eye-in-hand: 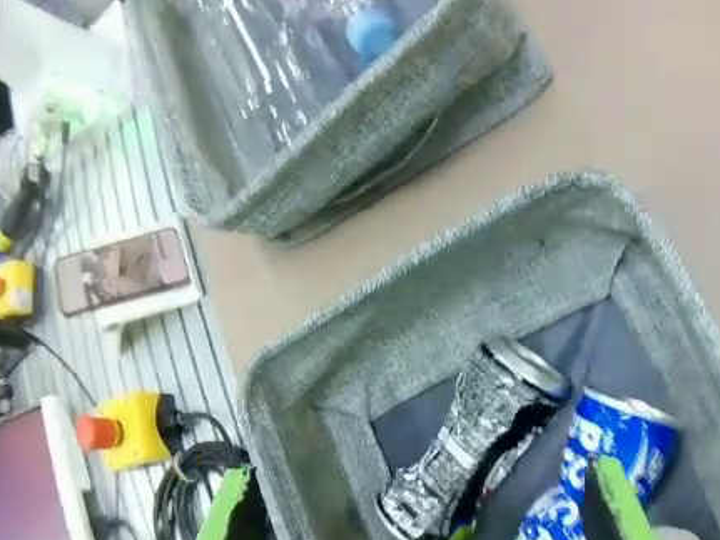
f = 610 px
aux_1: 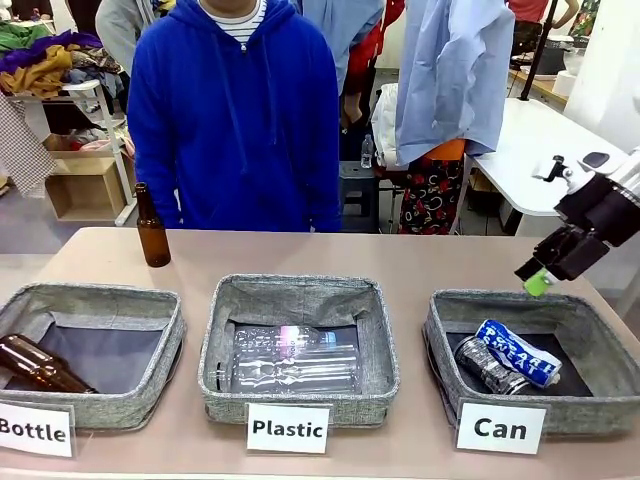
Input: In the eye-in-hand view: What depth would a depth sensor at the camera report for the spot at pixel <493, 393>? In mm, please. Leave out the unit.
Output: 268
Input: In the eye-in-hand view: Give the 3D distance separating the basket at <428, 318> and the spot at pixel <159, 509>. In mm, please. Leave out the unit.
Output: 420
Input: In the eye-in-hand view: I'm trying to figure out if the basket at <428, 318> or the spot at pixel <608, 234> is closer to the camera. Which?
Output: spot at pixel <608, 234>
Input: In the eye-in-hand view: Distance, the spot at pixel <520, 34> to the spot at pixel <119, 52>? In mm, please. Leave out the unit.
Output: 675
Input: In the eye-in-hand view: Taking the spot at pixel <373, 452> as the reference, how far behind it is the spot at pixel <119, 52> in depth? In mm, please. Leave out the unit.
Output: 458
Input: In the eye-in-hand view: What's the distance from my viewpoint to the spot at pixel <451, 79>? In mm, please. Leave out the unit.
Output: 306
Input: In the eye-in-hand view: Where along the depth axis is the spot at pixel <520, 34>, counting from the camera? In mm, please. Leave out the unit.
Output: 337
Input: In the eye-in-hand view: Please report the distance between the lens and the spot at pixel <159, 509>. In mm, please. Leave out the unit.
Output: 580
